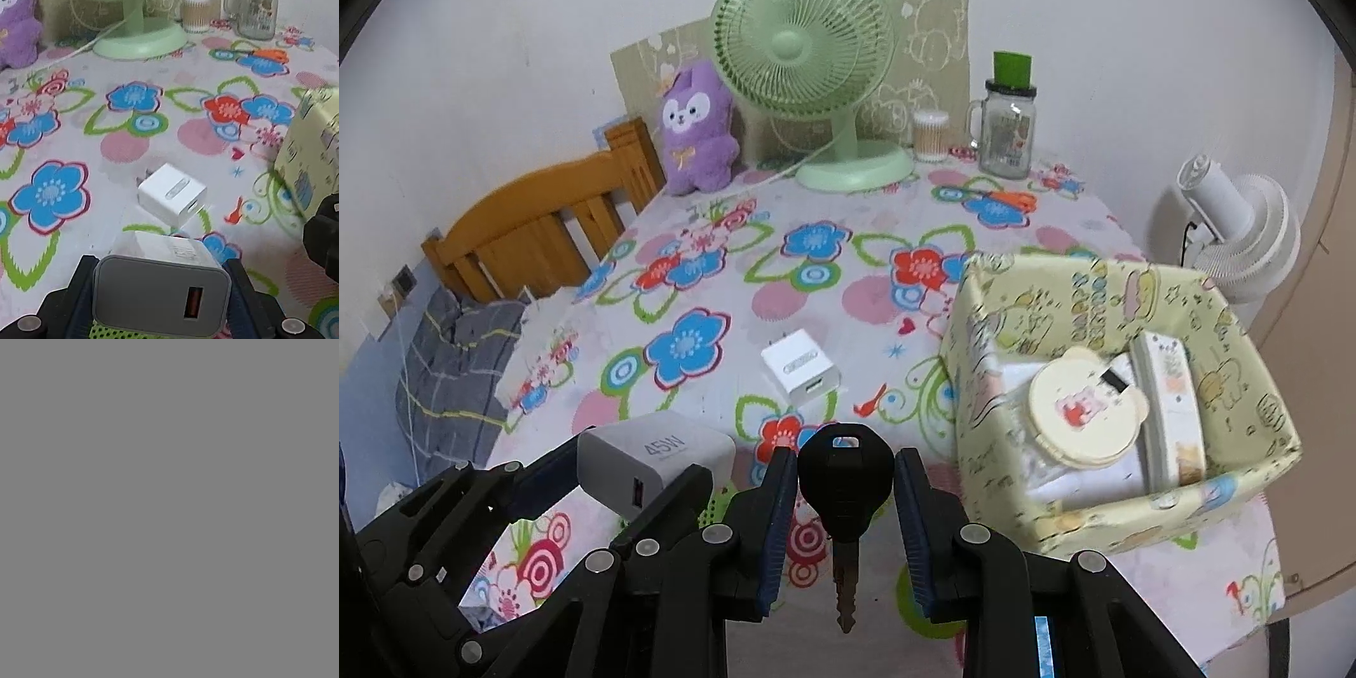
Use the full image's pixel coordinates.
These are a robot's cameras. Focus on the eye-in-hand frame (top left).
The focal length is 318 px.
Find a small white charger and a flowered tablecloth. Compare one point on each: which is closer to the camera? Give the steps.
Small white charger: pixel (173, 194), depth ~ 26.2 cm
Flowered tablecloth: pixel (103, 131), depth ~ 36.4 cm
Comparison: 26.2 < 36.4
Closer: small white charger
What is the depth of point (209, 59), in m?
0.48
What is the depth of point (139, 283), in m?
0.10
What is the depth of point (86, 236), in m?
0.27
